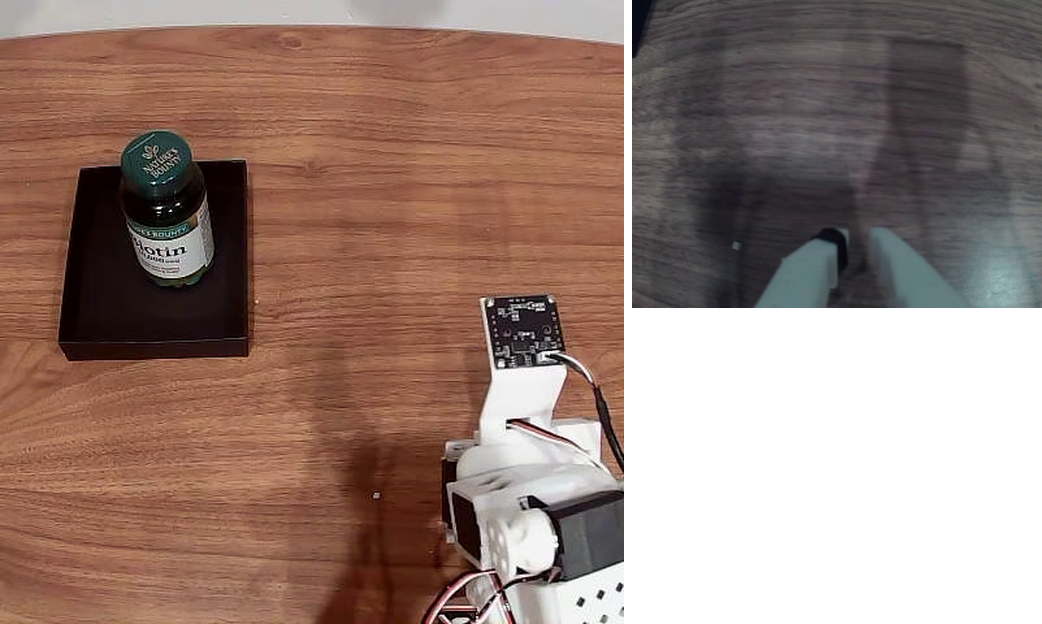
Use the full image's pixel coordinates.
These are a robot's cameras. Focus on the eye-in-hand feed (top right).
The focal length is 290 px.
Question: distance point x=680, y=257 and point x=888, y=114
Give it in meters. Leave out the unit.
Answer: 0.135

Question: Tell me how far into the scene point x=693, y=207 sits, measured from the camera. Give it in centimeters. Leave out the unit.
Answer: 13.8

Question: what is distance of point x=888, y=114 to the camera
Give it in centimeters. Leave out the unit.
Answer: 14.0

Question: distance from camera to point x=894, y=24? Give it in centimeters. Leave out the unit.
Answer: 15.1

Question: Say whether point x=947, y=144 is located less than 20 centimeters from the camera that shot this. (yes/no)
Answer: yes

